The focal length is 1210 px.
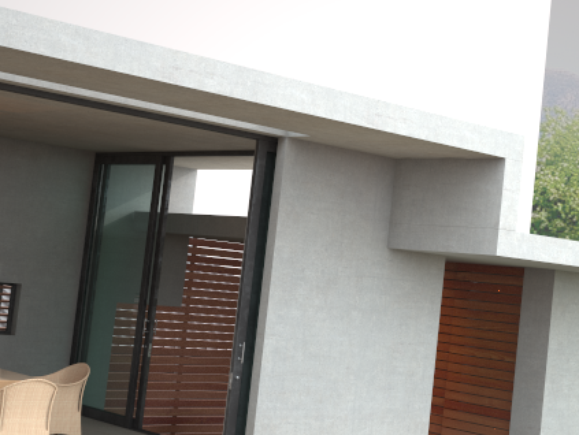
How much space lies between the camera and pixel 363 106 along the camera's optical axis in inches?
396

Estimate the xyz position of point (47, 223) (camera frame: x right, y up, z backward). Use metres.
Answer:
(-2.94, -0.07, -15.34)

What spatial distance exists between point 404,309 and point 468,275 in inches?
124

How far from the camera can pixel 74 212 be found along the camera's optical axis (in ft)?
51.1

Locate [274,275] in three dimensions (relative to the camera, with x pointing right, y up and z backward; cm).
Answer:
(-13, -54, -1143)

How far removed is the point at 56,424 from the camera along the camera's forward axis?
12213mm

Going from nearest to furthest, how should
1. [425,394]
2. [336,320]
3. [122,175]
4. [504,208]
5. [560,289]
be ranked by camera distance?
1. [504,208]
2. [336,320]
3. [425,394]
4. [560,289]
5. [122,175]

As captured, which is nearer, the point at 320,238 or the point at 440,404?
the point at 320,238

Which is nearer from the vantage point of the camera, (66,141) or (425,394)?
(425,394)

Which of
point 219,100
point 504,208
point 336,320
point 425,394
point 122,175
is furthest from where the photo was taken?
point 122,175

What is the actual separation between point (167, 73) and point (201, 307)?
8.74 m

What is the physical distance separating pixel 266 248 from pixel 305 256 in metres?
0.41

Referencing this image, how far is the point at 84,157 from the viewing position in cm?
1562

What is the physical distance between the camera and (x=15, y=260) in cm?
1511

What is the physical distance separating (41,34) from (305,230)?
13.3 feet

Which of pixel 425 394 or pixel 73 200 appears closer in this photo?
pixel 425 394

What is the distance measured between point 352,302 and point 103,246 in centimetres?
442

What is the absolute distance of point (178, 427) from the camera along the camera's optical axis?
17130mm

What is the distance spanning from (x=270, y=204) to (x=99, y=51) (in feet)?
11.4

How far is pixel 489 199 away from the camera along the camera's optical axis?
1129 cm

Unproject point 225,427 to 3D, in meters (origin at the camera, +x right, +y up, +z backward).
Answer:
(-0.58, -1.94, -11.43)

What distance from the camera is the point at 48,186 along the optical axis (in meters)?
15.3

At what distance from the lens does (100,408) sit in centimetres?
1495
